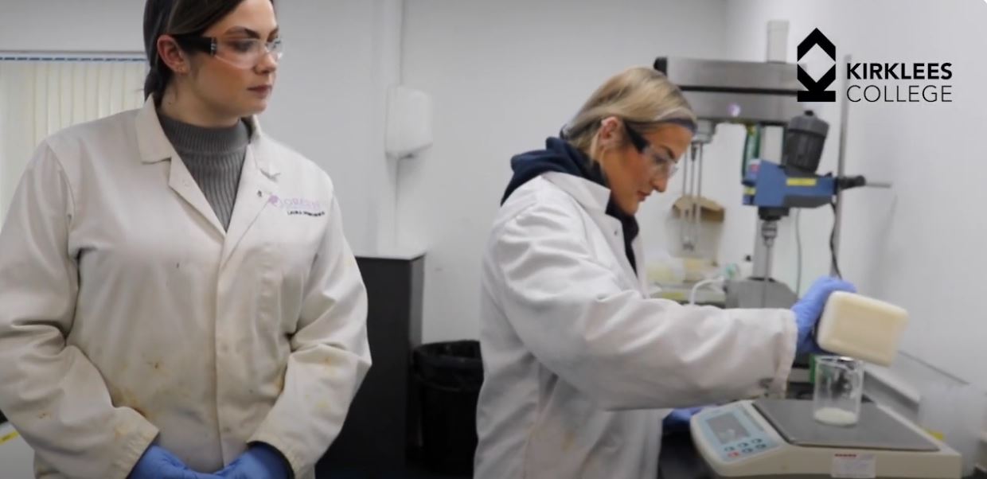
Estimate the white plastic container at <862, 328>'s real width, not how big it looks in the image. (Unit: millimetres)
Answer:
Somewhere near 102 millimetres.
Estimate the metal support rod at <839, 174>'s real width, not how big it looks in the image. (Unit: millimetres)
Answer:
Somewhere near 12 millimetres.
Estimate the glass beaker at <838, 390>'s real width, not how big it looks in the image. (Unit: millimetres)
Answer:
Somewhere near 67 millimetres.
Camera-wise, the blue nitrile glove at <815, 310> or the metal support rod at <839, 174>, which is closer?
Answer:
The blue nitrile glove is in front.
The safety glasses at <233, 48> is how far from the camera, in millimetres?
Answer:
That's 1354 millimetres.
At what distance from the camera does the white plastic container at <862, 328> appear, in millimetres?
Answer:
It's roughly 1253 millimetres from the lens.
